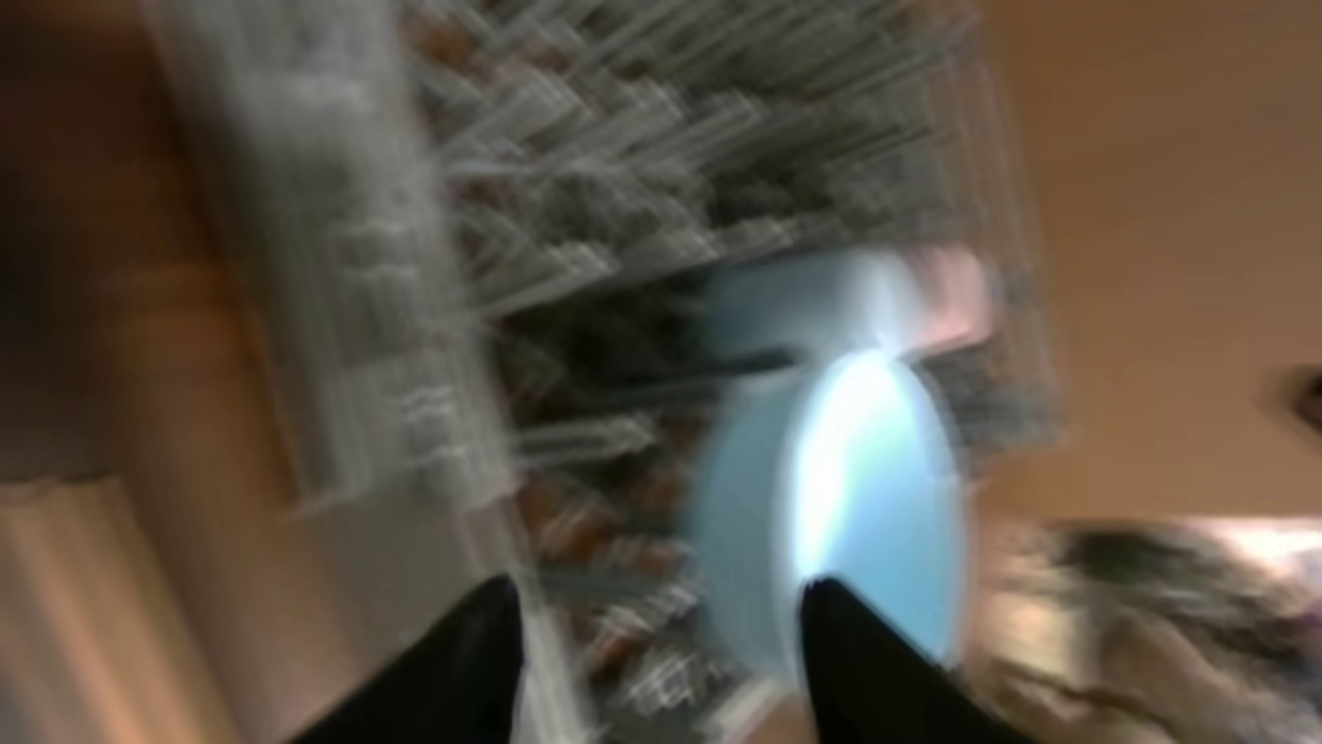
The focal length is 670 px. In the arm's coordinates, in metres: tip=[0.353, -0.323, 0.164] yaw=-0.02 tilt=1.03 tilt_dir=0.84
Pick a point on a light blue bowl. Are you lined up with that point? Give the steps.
Light blue bowl: pixel (829, 497)
Where the gripper would land if lowered straight down: (264, 570)
Error right in the picture: about 0.168 m
Error up in the picture: about 0.028 m
Picture right, in the arm's axes = (cos(yaw), sin(yaw)) = (cos(-0.02), sin(-0.02)) = (1.000, -0.020)
Picture up, in the arm's axes = (-sin(yaw), cos(yaw)) = (0.020, 1.000)
Move = error right * picture right + error up * picture up = 0.168 * (1.000, -0.020) + 0.028 * (0.020, 1.000) = (0.169, 0.025) m
Target = tip + move = (0.353, -0.323) + (0.169, 0.025) = (0.522, -0.298) m
Length of the move = sqrt(0.169^2 + 0.025^2) = 0.171 m
Lined up (within 0.02 m)? 0.171 >= 0.02, so no
